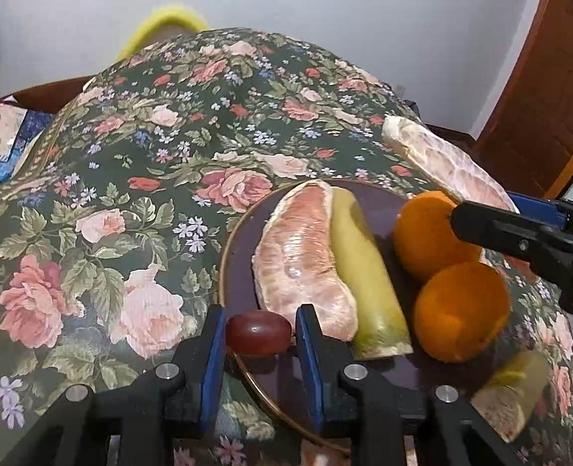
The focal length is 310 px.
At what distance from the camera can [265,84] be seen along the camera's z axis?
1.343 ft

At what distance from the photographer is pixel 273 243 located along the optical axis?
164 millimetres

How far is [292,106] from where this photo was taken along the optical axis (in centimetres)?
40.1

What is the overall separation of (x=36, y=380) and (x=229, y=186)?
0.631ft

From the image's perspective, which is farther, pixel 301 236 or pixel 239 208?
pixel 239 208

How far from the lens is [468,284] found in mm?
140

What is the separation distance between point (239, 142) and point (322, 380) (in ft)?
0.957

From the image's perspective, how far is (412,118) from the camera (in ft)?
1.714

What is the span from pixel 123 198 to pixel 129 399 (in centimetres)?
17.2

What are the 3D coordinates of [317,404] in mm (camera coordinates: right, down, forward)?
(9, 45, 71)

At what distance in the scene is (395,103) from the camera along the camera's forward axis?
524 mm

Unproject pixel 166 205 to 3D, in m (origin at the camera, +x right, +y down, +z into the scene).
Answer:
(-0.082, -0.019, 0.196)

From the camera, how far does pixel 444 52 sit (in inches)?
55.41

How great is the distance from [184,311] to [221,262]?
33 mm

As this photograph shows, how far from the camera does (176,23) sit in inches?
38.69

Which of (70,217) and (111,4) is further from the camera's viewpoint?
(111,4)

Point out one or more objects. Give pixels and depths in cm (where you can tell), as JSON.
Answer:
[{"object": "dark round plate", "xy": [243, 235], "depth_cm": 17.9}, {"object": "red grape", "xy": [259, 332], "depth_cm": 11.5}, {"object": "floral tablecloth", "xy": [114, 195], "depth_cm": 19.7}, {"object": "wooden door", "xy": [570, 66]}, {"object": "peeled pomelo segment", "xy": [300, 260], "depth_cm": 15.8}]

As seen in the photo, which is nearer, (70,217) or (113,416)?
(113,416)
